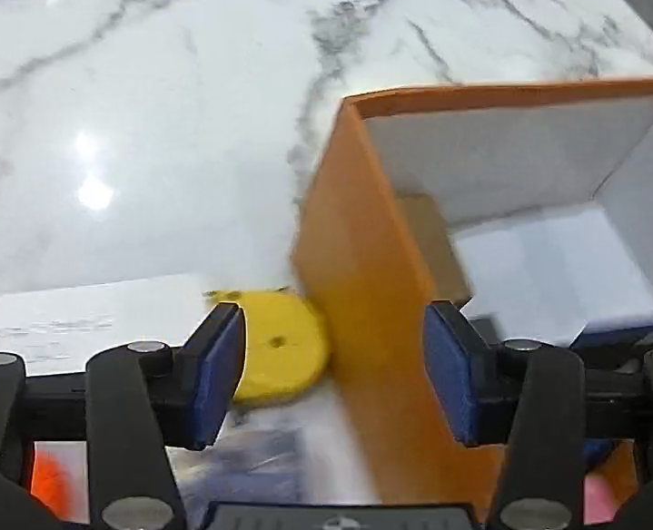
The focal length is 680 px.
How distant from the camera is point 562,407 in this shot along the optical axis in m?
0.086

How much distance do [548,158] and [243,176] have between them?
0.536 ft

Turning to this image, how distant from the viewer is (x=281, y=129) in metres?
0.387

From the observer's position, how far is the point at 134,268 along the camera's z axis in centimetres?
32.1

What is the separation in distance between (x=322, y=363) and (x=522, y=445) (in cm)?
22.2

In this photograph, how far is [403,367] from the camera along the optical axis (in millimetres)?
237

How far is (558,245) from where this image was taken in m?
0.385

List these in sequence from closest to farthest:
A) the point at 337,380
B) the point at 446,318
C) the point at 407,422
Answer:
the point at 446,318, the point at 407,422, the point at 337,380

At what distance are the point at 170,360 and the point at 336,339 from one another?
0.616 feet

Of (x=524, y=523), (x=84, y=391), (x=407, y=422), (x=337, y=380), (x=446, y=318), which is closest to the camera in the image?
(x=524, y=523)

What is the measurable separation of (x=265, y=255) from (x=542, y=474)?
27.8 centimetres

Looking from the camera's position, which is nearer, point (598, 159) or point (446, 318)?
point (446, 318)

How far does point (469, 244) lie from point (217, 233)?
138 mm

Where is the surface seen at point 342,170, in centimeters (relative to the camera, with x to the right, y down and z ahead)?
(0.6, -3.7, 26.0)

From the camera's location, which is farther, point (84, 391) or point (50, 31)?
point (50, 31)

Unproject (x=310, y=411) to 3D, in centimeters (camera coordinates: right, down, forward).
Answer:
(-0.8, 6.7, 30.3)

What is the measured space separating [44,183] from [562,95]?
26.4 centimetres

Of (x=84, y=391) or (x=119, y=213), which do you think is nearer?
(x=84, y=391)

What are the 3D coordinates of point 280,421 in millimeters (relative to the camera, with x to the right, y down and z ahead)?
(-21, 70, 296)

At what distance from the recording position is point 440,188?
33.0 centimetres

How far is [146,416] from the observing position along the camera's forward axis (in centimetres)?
8.6

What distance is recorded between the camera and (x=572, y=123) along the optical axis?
32.2 centimetres

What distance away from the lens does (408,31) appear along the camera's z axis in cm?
46.0
